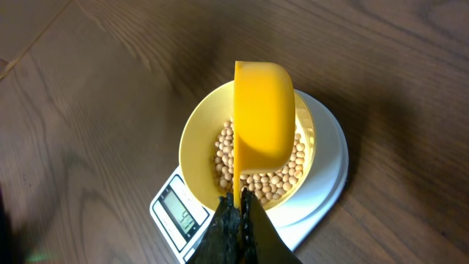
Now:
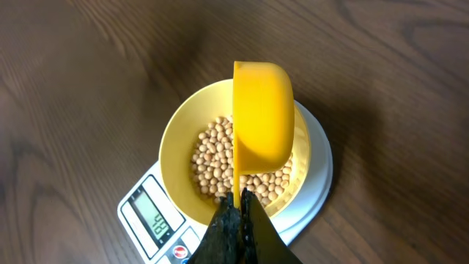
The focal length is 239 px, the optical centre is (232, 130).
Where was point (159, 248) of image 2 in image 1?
[187, 241]
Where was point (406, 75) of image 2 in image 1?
[424, 56]
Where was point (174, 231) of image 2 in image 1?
[200, 225]
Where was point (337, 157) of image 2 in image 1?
[354, 146]
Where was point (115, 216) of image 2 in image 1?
[148, 214]
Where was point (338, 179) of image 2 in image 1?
[356, 168]
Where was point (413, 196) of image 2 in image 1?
[440, 181]
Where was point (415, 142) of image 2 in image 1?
[438, 125]
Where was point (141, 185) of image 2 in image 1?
[168, 185]
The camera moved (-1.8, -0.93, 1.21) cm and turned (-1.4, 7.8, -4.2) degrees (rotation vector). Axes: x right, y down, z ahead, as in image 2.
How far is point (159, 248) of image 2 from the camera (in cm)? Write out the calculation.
Match in image 1: (187, 241)
Lens distortion: small
Without the rotation = (187, 241) rotated by (1.4, -7.8, 4.2) degrees = (145, 233)
Disparity in y = 233 - 248 = -15 px
Pixels from centre = 233 - 130 = 103 px
Depth = (focal length * move down - pixels from centre * move ahead) / disparity = (239 * (-0.93) - 103 * 1.21) / (-15) = (-222.27 - 124.63) / (-15) = -346.9 / (-15) = 23.1 cm
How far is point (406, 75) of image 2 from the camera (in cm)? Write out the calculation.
Match in image 1: (424, 56)
Lens distortion: small
Without the rotation = (424, 56) rotated by (1.4, -7.8, 4.2) degrees = (381, 69)
Disparity in x = 381 - 406 = -25 px
Pixels from centre = 381 - 232 = 149 px
Depth = (focal length * move right - pixels from centre * move ahead) / disparity = (239 * (-1.8) - 149 * 1.21) / (-25) = (-430.2 - 180.29) / (-25) = -610.49 / (-25) = 24.4 cm
